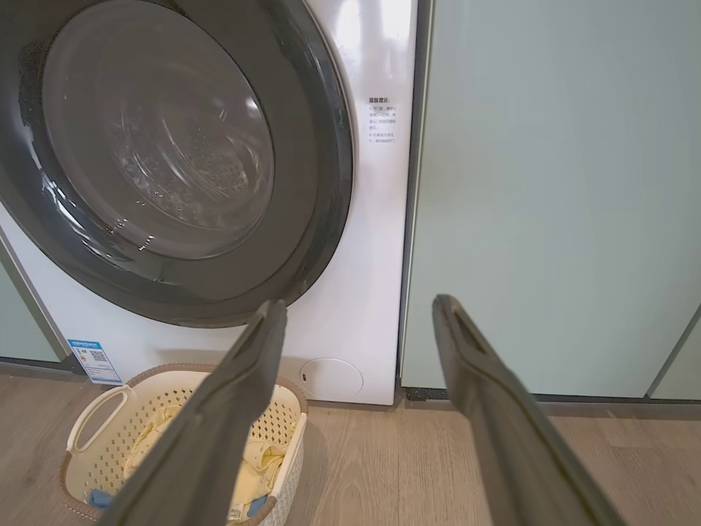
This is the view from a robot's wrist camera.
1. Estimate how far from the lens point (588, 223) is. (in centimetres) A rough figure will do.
It's roughly 43 centimetres from the lens.
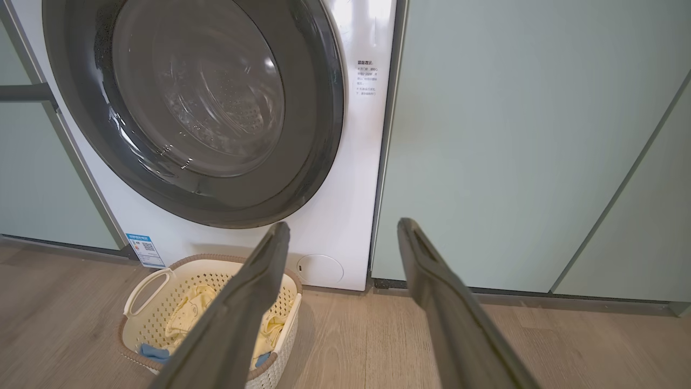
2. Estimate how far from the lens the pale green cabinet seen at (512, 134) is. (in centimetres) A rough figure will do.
It's roughly 41 centimetres from the lens.
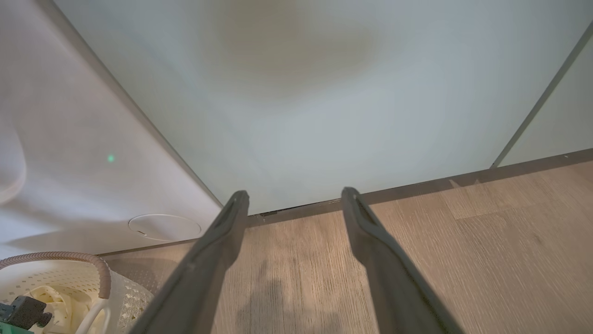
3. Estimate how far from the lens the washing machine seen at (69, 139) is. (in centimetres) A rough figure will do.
It's roughly 21 centimetres from the lens.
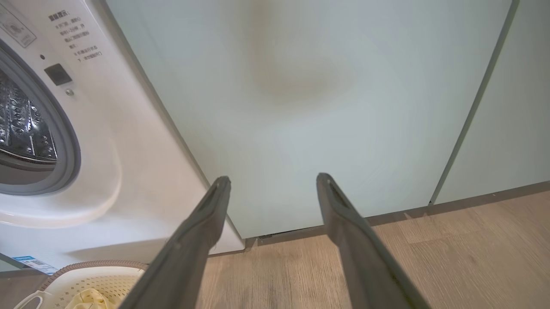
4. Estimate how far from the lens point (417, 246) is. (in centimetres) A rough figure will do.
It's roughly 47 centimetres from the lens.
